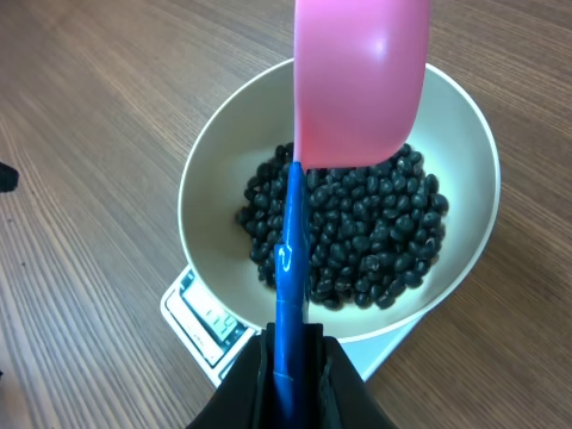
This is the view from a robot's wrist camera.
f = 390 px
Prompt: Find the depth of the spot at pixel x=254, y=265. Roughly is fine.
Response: 0.26 m

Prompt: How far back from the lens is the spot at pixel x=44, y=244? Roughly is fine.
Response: 0.39 m

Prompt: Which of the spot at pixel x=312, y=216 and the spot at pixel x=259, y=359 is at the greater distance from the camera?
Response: the spot at pixel x=312, y=216

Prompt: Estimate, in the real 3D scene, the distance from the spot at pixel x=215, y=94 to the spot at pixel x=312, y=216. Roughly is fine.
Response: 0.21 m

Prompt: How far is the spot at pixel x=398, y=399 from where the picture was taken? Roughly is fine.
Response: 0.24 m

